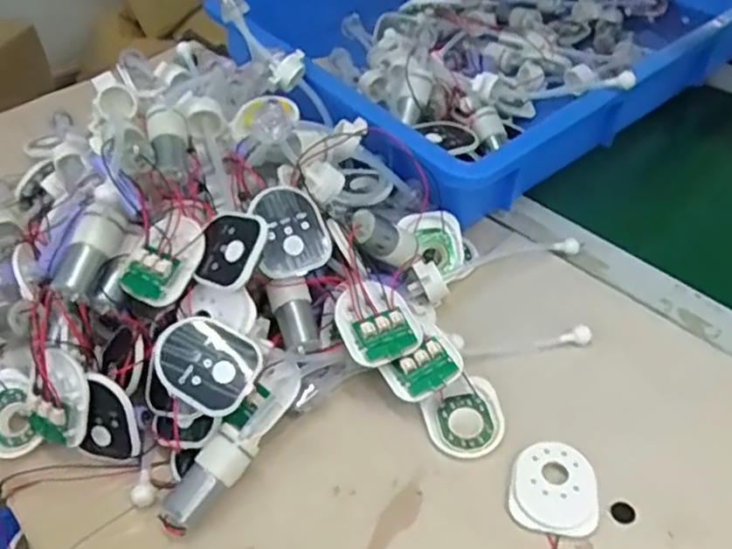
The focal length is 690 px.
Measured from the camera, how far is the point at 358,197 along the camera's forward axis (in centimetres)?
55.0

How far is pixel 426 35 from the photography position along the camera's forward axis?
0.69 meters

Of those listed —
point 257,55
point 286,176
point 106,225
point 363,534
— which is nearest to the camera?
point 363,534

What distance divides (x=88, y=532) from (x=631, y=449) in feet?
1.08

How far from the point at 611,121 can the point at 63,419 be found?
0.52 meters

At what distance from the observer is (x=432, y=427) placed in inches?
17.32

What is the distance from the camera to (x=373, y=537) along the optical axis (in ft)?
1.29

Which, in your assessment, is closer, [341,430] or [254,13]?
[341,430]

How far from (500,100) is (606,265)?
21.3 cm

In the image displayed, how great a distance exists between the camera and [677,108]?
2.469ft

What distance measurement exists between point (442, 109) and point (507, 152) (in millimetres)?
133

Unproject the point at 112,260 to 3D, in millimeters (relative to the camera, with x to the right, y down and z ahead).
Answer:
(-162, -9, 442)

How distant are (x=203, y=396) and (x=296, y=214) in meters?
0.13

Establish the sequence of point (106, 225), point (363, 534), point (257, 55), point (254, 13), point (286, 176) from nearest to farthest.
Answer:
point (363, 534) < point (106, 225) < point (286, 176) < point (257, 55) < point (254, 13)

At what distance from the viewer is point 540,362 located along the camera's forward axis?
48.1 cm

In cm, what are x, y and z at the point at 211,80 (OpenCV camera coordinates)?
(-12.4, -15.6, 55.7)

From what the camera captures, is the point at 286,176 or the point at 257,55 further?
the point at 257,55

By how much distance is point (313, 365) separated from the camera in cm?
44.9

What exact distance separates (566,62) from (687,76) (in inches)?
4.80

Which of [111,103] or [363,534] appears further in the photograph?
[111,103]

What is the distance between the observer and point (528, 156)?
21.45 inches

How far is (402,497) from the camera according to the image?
0.41m

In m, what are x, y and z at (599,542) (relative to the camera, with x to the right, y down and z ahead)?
(0.131, 0.150, 0.387)
